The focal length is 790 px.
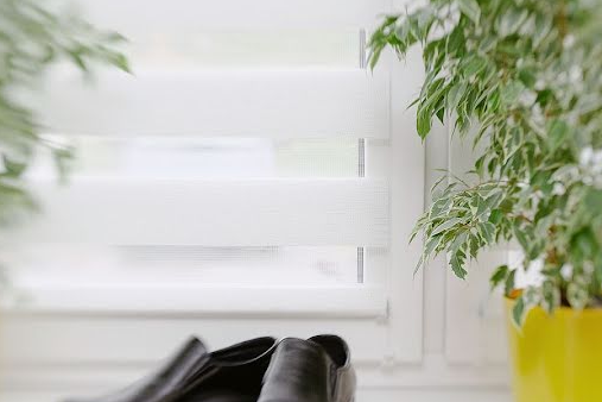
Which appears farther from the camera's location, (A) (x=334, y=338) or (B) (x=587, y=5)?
(A) (x=334, y=338)

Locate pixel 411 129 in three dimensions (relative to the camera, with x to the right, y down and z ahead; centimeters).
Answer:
(14, -9, 104)

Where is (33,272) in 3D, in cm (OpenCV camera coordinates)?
(-35, 9, 100)

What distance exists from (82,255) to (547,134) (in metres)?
0.60

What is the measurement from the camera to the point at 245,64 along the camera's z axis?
1.04 meters

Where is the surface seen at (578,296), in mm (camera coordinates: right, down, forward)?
(275, 94, 825)

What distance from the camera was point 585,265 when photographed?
0.82 meters

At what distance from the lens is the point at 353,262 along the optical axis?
3.54 feet

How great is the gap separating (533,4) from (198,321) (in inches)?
22.5

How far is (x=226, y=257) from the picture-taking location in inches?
41.7

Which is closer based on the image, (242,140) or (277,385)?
(277,385)

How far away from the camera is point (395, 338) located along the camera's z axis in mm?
1078

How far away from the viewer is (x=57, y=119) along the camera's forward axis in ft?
3.25

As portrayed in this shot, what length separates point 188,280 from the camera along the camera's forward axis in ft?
3.49

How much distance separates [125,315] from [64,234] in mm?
136

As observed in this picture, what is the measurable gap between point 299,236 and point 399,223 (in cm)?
13

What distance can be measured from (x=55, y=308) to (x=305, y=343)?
349 millimetres

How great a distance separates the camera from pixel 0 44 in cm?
84

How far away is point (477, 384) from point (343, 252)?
9.7 inches

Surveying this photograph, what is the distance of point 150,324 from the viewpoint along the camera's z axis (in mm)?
1052

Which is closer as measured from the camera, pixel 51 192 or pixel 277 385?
pixel 277 385
